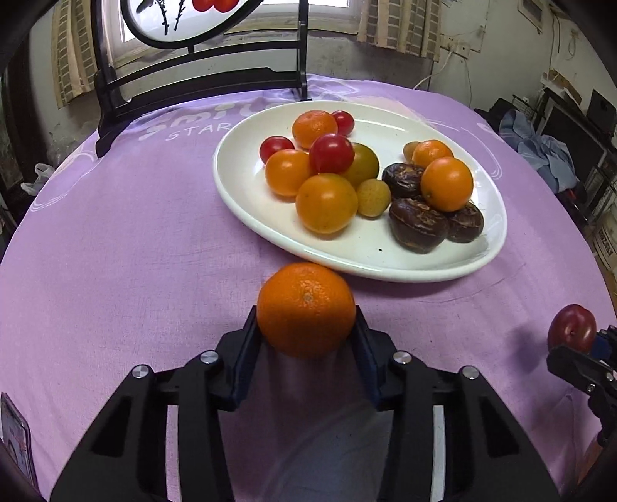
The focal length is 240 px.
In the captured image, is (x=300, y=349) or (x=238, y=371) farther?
(x=300, y=349)

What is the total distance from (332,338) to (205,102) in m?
0.412

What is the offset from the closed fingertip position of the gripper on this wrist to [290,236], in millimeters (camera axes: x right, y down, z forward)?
(-9, -46, 15)

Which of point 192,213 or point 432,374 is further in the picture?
point 192,213

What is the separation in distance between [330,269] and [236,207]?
0.199 ft

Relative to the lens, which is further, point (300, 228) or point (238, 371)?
point (300, 228)

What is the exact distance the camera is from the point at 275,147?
0.583ft

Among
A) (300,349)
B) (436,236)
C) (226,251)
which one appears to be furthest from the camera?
(226,251)

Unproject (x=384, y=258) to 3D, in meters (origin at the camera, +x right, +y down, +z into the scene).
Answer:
(0.049, 0.002, 0.142)

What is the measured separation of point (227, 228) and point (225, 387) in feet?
0.384

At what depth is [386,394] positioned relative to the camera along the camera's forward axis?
6.3 cm

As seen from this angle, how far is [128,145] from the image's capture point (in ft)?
0.813

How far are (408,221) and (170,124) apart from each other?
1.133 ft

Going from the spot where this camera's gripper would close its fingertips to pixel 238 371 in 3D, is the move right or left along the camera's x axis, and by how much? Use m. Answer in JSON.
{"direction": "left", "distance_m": 0.023}

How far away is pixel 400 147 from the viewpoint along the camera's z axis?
236 millimetres

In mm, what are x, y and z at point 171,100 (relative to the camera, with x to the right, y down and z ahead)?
(-222, -256, 286)

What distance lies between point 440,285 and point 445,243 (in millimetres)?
33

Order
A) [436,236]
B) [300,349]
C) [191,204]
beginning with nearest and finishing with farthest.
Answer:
[300,349], [436,236], [191,204]

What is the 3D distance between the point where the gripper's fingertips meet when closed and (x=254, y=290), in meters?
0.032

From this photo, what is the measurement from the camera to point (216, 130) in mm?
244

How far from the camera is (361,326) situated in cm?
10.0

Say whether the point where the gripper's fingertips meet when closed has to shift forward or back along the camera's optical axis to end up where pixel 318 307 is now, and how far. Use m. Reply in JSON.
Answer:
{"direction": "back", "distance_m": 0.038}

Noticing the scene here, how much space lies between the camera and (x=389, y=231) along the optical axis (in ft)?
0.513

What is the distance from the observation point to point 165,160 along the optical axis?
213mm

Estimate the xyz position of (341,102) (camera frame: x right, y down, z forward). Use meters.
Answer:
(0.046, -0.191, 0.252)

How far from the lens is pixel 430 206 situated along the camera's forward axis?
14.4cm

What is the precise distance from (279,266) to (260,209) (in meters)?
0.043
